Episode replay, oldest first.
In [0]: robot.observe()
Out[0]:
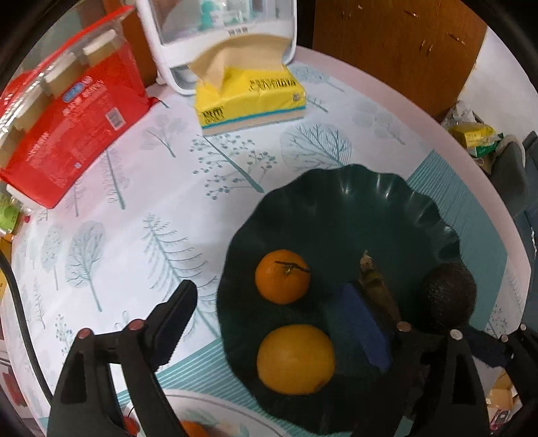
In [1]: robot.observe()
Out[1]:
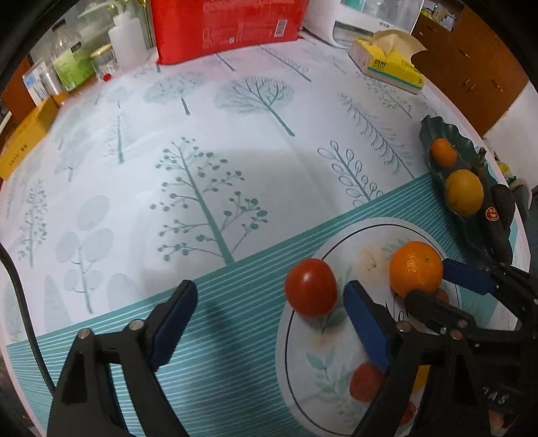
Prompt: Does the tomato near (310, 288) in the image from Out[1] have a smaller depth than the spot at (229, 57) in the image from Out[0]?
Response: Yes

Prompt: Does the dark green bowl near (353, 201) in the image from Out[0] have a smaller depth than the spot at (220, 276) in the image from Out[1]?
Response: No

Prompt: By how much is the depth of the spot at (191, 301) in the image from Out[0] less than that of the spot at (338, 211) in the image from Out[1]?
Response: 2 inches

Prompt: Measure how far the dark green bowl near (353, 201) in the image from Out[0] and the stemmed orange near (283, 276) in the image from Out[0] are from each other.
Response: Roughly 4 inches

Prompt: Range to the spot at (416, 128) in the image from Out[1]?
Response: Roughly 9 inches

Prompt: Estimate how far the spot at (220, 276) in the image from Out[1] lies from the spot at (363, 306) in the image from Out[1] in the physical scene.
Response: Roughly 4 inches

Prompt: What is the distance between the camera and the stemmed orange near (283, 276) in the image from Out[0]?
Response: Roughly 5 inches

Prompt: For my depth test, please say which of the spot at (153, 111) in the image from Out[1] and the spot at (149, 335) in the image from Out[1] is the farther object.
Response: The spot at (153, 111) in the image from Out[1]

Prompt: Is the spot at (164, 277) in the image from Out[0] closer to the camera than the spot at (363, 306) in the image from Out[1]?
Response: No

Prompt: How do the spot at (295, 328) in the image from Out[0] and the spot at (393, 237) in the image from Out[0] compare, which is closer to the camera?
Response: The spot at (295, 328) in the image from Out[0]

